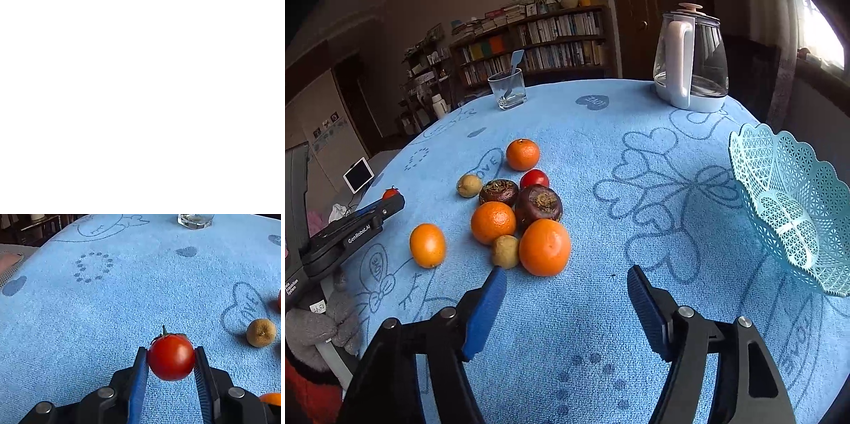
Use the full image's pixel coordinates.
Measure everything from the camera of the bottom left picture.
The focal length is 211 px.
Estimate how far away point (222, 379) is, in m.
0.089
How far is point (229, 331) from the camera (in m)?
0.190
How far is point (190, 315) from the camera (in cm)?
20.2
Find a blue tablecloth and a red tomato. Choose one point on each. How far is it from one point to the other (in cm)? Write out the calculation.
Blue tablecloth: pixel (105, 313), depth ≈ 19.2 cm
Red tomato: pixel (171, 357), depth ≈ 10.7 cm
Offset in the image plane ≈ 6.5 cm
Depth offset = 19.2 - 10.7 = 8.5 cm
Total distance = √(offset in the image plane² + depth offset²) = √(6.5² + 8.5²) = 10.7 cm
